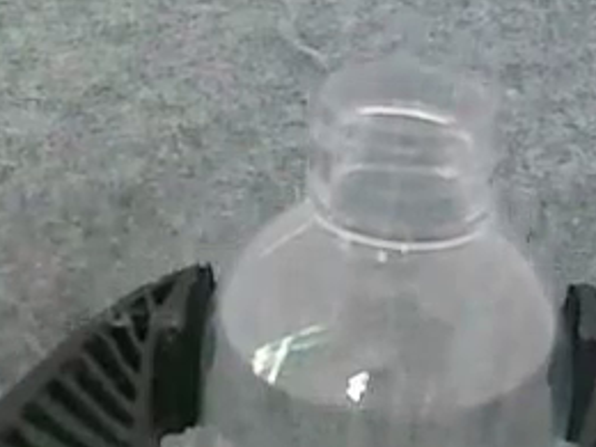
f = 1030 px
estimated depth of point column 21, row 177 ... 14in
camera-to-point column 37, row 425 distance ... 4in
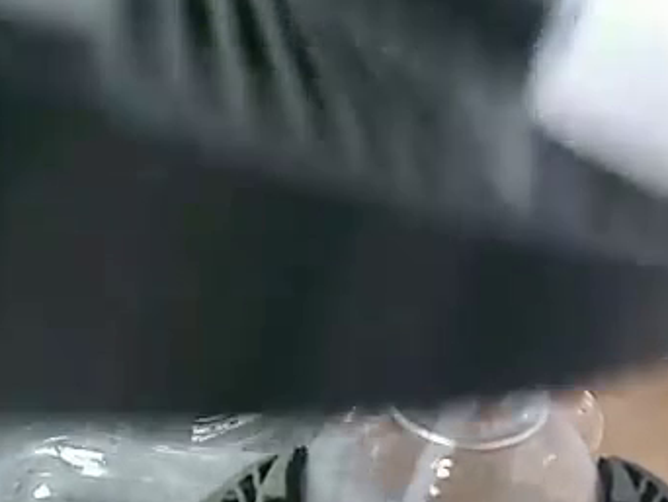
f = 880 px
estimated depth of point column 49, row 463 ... 10in
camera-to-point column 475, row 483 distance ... 4in
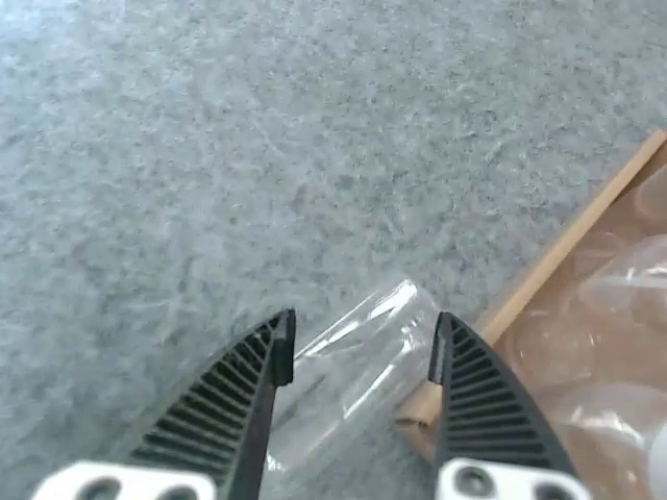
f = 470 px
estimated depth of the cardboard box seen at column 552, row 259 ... 8in
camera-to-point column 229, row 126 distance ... 10in
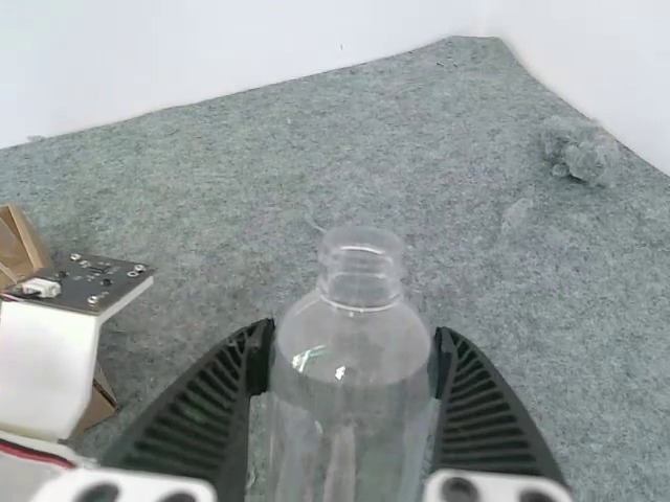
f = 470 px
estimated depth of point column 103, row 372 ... 12in
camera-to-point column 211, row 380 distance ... 4in
